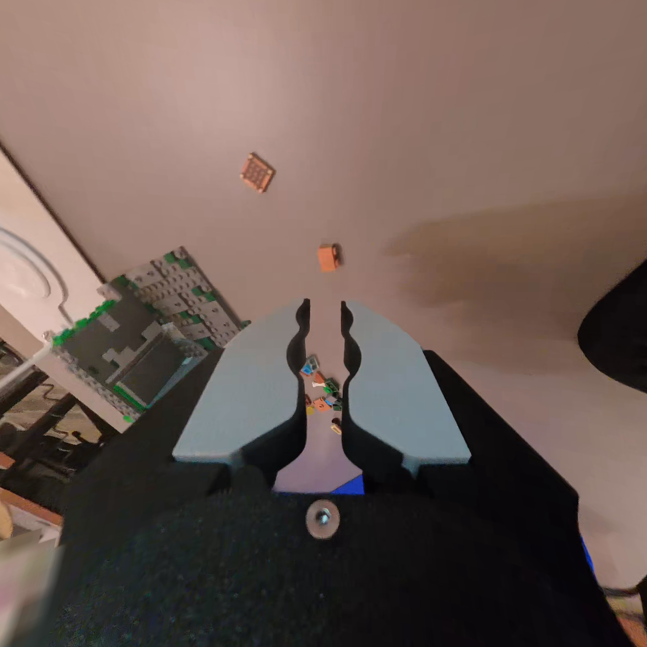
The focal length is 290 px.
Tell me the distance between the camera and the small orange brick at (329, 257).
Answer:
7.4 inches
From where the camera stands, is the orange grid tile at (257, 172) or the spot at pixel (424, 431) closer?
Answer:
The spot at pixel (424, 431)
Verify: the spot at pixel (332, 236) has smaller depth from the camera than the spot at pixel (589, 634). Write 1 for yes and 0 for no.
Answer:
0
is the spot at pixel (443, 127) further away than 4 inches from cam
Write 1 for yes and 0 for no.
Answer:
1
